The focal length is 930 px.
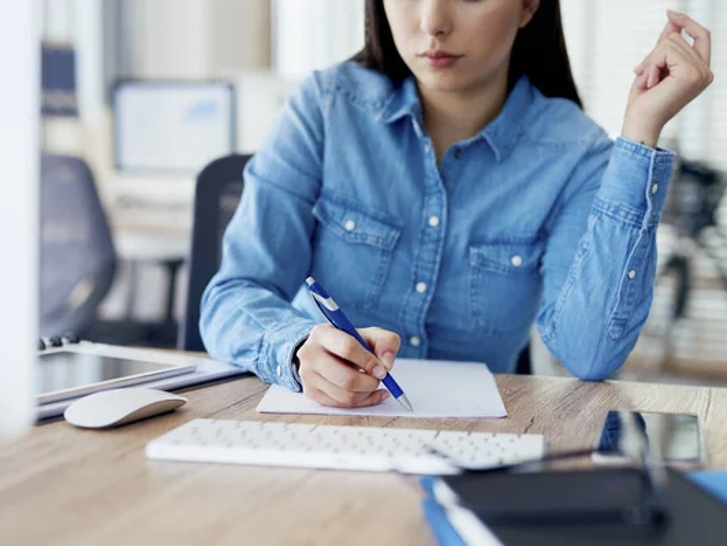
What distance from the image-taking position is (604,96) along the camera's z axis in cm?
457

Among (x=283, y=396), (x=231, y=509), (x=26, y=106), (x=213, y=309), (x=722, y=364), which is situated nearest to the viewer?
(x=26, y=106)

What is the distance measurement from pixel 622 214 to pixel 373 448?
0.55m

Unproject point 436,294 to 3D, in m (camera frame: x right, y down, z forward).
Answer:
(0.10, 0.03, 1.31)

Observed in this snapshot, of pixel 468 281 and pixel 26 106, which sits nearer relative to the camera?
pixel 26 106

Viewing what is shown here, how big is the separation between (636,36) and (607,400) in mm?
3880

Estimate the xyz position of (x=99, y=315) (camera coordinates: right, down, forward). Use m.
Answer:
(-0.98, 0.16, 3.46)

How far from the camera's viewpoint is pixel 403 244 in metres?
1.30

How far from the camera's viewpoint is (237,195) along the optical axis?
1540 millimetres

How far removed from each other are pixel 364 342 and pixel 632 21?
4017 millimetres

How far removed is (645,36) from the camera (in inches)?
177

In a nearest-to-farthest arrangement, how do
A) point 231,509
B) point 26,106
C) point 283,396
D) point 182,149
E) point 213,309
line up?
point 26,106, point 231,509, point 283,396, point 213,309, point 182,149

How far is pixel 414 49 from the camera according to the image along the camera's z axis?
123cm

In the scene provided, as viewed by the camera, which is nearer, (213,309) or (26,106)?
(26,106)

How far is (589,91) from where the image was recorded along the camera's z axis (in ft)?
15.1

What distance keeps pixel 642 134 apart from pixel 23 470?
0.82m

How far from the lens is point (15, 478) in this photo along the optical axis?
2.20ft

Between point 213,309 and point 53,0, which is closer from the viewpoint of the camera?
point 213,309

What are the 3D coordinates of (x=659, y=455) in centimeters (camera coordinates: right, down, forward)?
(23, 14, 72)

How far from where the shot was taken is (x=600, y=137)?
1.34 meters

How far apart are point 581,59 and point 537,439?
13.6 feet

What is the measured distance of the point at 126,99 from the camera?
12.5 ft

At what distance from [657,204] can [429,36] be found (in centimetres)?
36
